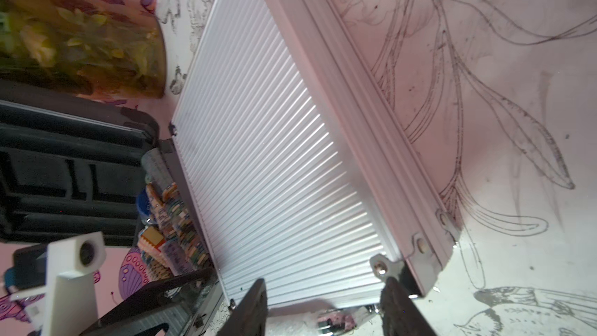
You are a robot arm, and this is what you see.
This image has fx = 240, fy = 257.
[request] whats the distance to the chrome handle located at x=335, y=323 from the gripper fingers
[cm] No need to be exact.
[reply] roughly 4 centimetres
